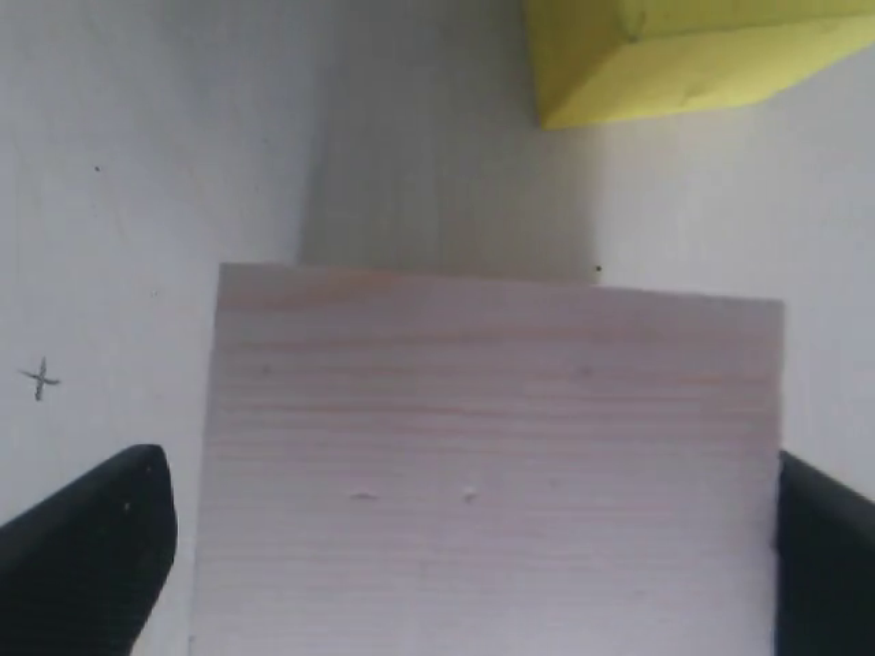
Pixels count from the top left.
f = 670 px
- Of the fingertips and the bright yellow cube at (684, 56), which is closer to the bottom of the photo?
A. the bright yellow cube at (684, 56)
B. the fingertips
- B
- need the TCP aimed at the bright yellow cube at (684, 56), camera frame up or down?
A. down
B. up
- B
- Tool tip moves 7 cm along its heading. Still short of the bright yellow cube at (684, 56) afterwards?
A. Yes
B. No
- B
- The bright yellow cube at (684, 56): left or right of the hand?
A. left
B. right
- B
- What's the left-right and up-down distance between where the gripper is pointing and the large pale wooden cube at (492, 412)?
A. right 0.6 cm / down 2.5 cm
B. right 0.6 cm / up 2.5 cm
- B
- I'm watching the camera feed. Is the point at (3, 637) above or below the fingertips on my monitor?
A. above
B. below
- B
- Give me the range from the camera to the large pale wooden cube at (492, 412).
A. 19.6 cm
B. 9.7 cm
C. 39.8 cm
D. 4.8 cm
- B
